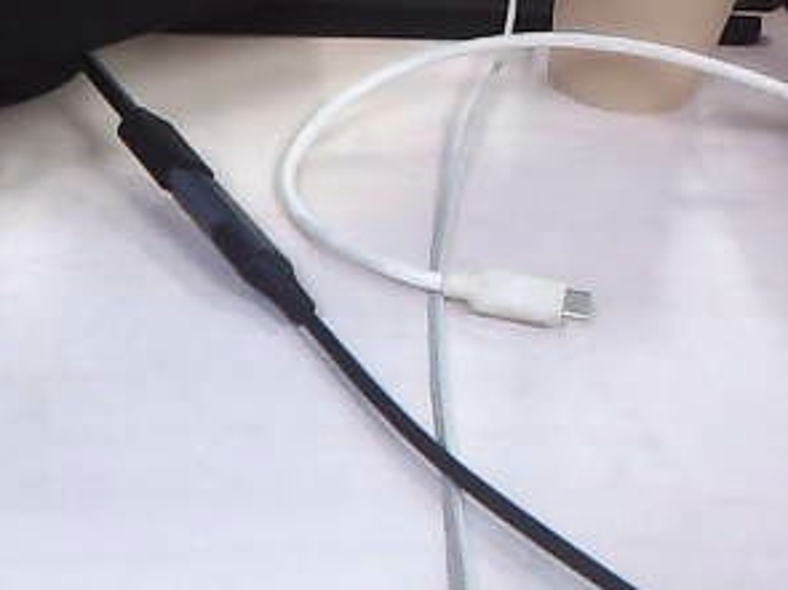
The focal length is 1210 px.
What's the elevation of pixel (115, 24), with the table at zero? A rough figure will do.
About 5 centimeters

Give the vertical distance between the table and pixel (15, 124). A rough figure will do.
About 0 centimeters

